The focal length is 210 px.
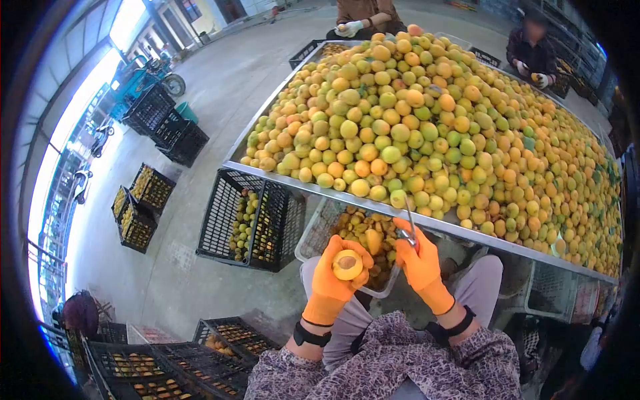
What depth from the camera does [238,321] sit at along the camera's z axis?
84.0 centimetres

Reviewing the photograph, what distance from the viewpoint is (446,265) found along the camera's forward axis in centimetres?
75.9

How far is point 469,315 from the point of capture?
26.3 cm

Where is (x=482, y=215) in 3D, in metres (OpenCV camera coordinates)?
(0.437, 0.045, 0.456)

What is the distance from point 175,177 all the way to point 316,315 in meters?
1.734

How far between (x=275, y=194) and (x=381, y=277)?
639 mm

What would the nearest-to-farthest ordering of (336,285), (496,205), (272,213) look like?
1. (336,285)
2. (496,205)
3. (272,213)

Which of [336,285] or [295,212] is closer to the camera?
[336,285]

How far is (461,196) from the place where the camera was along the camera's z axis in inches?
18.28

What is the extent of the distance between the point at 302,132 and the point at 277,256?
0.637m

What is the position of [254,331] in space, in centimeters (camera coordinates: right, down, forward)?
(-36.3, 64.9, 80.3)

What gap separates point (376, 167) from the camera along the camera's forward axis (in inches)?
20.26

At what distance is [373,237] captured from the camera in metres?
0.391

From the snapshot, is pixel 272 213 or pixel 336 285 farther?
pixel 272 213

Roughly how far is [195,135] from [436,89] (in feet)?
5.510

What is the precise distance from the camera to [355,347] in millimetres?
384

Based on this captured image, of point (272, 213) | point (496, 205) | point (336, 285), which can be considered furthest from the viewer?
point (272, 213)

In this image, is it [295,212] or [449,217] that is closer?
[449,217]

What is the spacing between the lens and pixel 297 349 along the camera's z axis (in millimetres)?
292

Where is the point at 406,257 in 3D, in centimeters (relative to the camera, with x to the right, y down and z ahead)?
(12.3, 9.0, 29.4)

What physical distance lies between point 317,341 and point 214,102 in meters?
2.207

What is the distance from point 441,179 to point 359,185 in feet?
0.725

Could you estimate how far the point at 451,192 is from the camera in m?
0.472
